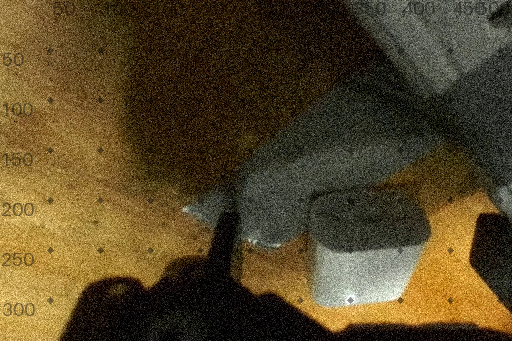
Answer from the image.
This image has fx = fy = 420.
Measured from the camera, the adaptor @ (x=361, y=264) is six inches away.
